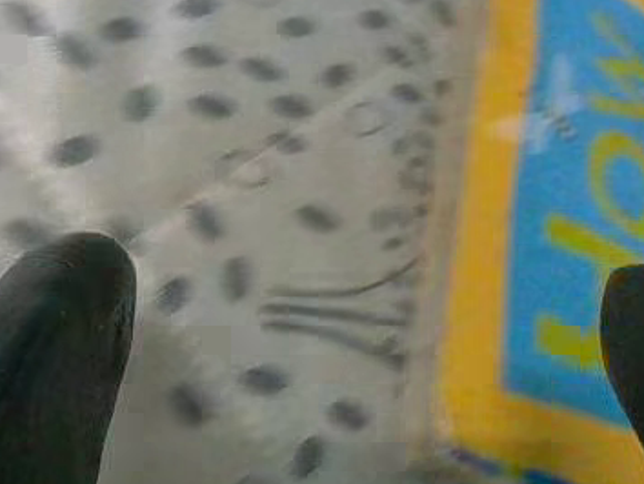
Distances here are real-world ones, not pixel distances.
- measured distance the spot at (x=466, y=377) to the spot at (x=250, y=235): 5.3 centimetres
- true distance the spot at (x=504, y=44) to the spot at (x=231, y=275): 9.6 centimetres
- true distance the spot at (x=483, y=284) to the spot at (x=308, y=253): 4.0 centimetres
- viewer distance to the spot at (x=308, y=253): 14.7 centimetres
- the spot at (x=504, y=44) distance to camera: 18.6 centimetres
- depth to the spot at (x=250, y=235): 14.3 centimetres
